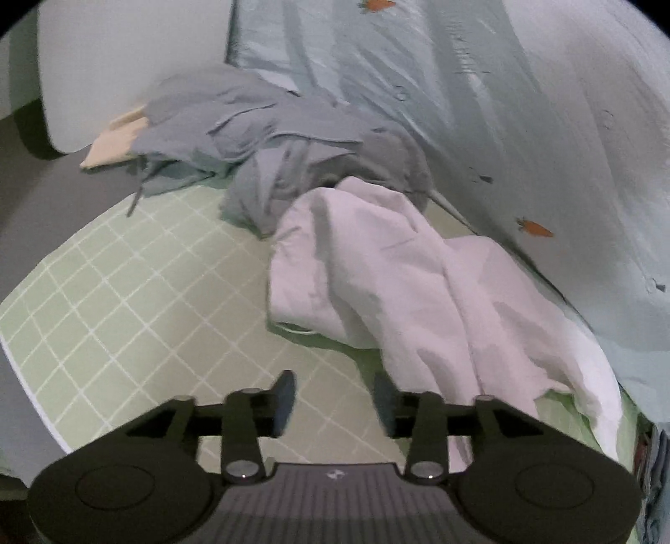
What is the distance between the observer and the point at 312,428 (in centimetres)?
26.3

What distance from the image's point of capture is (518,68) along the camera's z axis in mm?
299

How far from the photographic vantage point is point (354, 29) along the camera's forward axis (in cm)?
40.4

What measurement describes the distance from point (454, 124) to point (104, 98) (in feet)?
1.85

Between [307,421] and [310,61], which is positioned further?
[310,61]

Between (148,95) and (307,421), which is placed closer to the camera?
(307,421)

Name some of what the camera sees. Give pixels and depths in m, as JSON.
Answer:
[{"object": "green grid mat", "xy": [138, 293], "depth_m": 0.266}]

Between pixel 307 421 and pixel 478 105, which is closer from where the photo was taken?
pixel 307 421

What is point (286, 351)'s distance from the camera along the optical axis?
0.961 feet

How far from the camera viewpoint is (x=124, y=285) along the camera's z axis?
0.866 ft

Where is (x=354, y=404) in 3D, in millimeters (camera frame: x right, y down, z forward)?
(22, 100, 288)

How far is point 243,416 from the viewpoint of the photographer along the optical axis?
3.24 inches

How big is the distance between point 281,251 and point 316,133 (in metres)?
0.16

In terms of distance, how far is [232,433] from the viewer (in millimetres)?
73

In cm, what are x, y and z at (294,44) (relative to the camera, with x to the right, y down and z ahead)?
(-7.1, -48.9, 45.2)

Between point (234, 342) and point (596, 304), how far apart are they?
64.5 cm

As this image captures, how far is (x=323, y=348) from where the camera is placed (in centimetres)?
30.8

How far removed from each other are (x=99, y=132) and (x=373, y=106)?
0.48m
